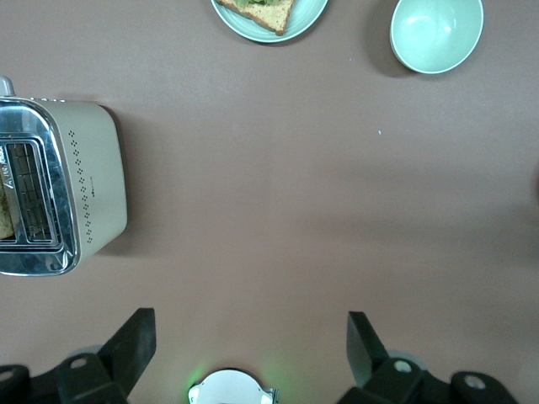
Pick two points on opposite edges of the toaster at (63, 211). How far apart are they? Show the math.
Actual span: about 25.3 cm
Edges: (63, 100), (63, 273)
Span in pixels = 273 - 100 = 173 px
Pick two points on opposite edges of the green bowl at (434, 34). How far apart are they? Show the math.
Actual span: about 13.1 cm
Edges: (390, 37), (479, 37)
Span in pixels = 479 - 390 = 89 px
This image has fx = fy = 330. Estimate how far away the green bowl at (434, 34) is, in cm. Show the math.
Distance from the camera = focal length * actual span / span in pixels = 330 * 13.1 / 89 = 48.6 cm
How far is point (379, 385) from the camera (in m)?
0.094
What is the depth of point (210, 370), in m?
0.720
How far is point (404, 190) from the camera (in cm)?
60.4
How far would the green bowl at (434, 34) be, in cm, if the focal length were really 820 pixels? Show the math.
Distance from the camera = focal length * actual span / span in pixels = 820 * 13.1 / 89 = 120.7 cm
